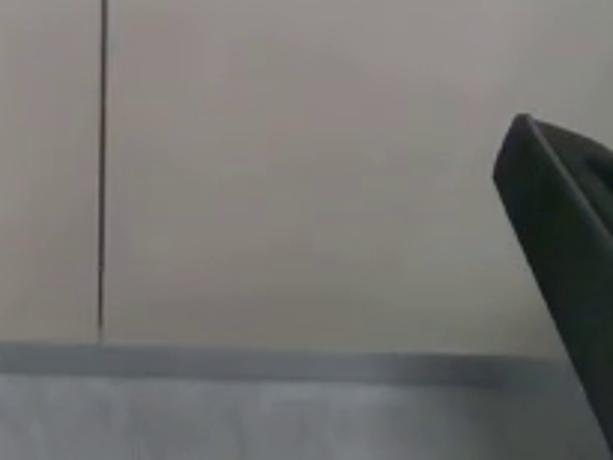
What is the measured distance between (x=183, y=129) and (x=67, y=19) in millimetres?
110

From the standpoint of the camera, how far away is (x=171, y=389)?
896mm

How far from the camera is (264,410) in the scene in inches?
35.42

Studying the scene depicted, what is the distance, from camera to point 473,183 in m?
0.688

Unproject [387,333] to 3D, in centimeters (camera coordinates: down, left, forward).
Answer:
(8.0, -5.9, 80.1)

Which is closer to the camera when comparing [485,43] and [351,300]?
[485,43]

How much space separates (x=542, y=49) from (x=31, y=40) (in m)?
0.300

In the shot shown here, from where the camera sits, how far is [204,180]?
0.650 metres

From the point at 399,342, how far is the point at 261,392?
164 mm

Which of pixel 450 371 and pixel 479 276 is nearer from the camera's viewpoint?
pixel 479 276

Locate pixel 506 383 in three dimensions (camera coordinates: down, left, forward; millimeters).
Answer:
(141, -178, 967)

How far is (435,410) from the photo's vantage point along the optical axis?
93.1 centimetres

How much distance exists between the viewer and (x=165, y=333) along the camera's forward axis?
76.6cm

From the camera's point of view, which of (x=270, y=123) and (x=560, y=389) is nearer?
(x=270, y=123)

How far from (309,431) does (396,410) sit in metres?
0.084

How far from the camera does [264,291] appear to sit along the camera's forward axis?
0.743 metres

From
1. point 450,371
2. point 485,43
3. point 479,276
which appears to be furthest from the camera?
point 450,371

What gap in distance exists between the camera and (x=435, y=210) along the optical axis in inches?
27.67

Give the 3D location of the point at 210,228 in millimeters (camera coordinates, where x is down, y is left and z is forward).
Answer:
(-1, 68, 685)

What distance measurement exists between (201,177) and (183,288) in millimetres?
115

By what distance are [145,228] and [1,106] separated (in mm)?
145

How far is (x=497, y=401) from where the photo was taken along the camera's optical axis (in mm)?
953

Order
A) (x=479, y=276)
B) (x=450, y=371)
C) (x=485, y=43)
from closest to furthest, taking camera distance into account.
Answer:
(x=485, y=43) < (x=479, y=276) < (x=450, y=371)
